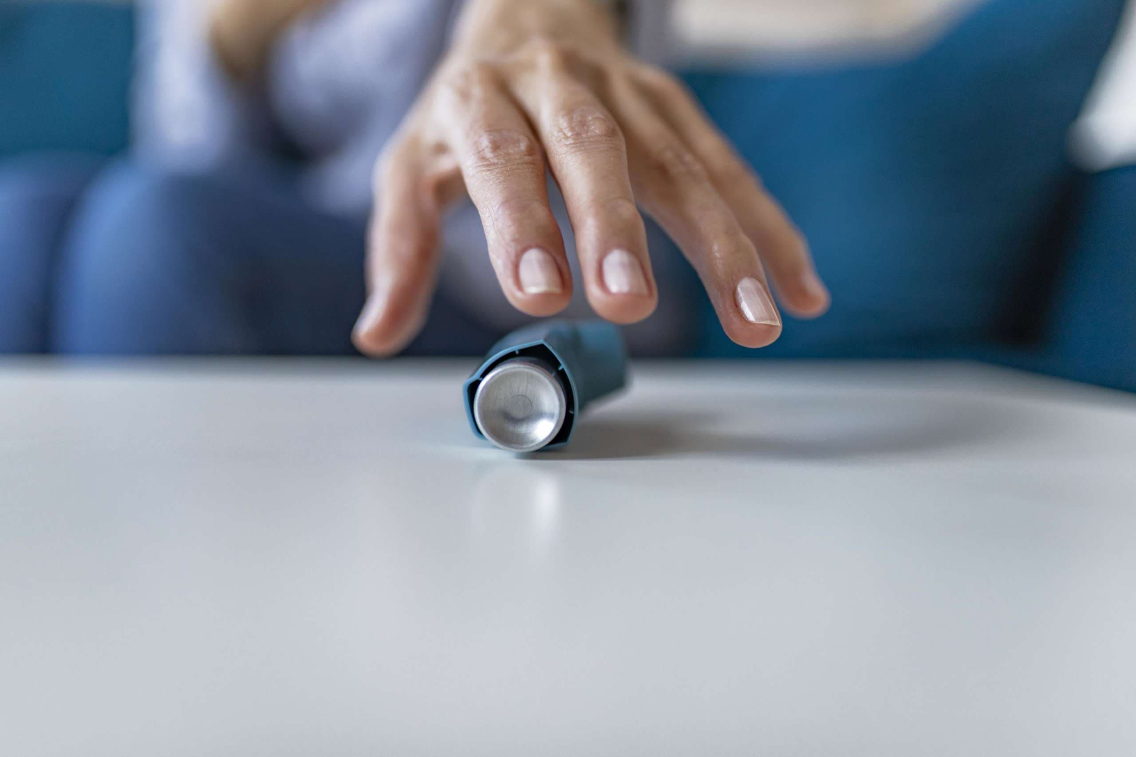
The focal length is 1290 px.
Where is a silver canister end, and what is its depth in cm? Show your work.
Position in the image: (520, 405)
Edges: (494, 444), (546, 366)
Size in the image = √((546 − 494)² + (444 − 366)²) = 94 px
Real size ≈ 2.3 cm
Depth = focal length × real size / size in the image = 1290 × 2.3 / 94 = 31.6 cm
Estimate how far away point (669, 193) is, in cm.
37.5
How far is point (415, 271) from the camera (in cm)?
41.1
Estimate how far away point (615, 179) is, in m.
0.337
